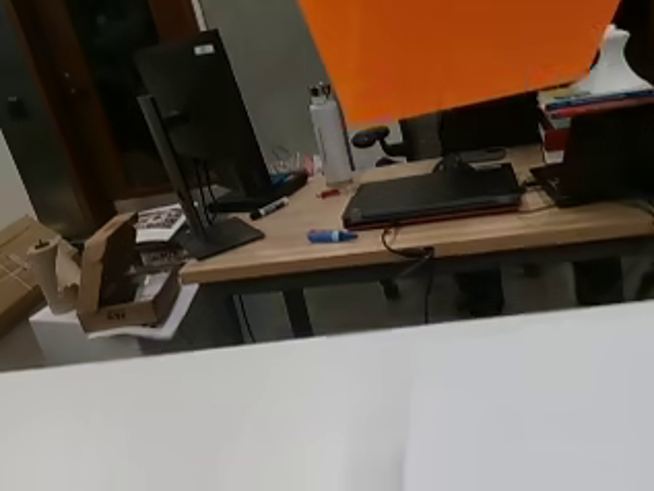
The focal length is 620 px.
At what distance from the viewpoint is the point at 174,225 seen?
1827 millimetres

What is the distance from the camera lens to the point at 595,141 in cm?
107.7

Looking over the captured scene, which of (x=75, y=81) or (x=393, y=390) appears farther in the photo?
(x=75, y=81)

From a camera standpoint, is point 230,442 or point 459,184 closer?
point 230,442

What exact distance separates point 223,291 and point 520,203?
0.617m

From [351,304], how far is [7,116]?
2679 mm

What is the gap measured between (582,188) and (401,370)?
2.220 feet

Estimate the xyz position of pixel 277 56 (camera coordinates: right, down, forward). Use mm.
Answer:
(-257, -983, 3267)

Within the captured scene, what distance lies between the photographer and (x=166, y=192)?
4155 millimetres

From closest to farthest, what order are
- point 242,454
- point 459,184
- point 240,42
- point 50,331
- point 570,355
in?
point 570,355, point 242,454, point 459,184, point 50,331, point 240,42

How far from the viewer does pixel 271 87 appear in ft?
10.948

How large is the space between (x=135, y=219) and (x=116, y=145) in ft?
8.567

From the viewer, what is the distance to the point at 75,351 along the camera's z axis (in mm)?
1694

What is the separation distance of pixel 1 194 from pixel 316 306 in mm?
2421

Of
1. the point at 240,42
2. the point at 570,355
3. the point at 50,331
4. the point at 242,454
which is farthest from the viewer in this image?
the point at 240,42

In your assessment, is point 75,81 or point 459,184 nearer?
point 459,184

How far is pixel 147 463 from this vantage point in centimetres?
57.3

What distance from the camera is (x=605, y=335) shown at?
443 millimetres

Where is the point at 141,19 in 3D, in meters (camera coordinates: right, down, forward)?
(-1.091, -1.331, 3.716)

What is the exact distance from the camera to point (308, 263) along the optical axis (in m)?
1.212

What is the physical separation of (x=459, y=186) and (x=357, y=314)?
111.8 cm

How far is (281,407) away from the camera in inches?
23.90

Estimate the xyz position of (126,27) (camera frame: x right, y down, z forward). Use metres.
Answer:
(-1.186, -1.294, 3.750)
